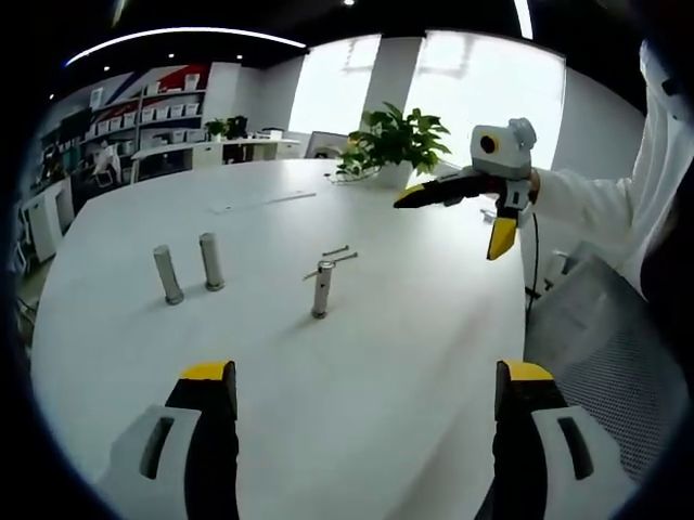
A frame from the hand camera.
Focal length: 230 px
Input: how far apart the leafy potted plant near (396, 142) and the spot at (324, 148)
Output: 51.6 inches
Input: how far apart the spot at (464, 141) and the spot at (484, 248)
Output: 84.7 inches
Input: how far apart the spot at (232, 375) and the spot at (385, 281)
Output: 9.8 inches
Input: how far apart the spot at (230, 181) and the spot at (231, 248)
Output: 17.9 inches
Input: I'd like the distance from the camera to the spot at (484, 248).
Output: 21.2 inches
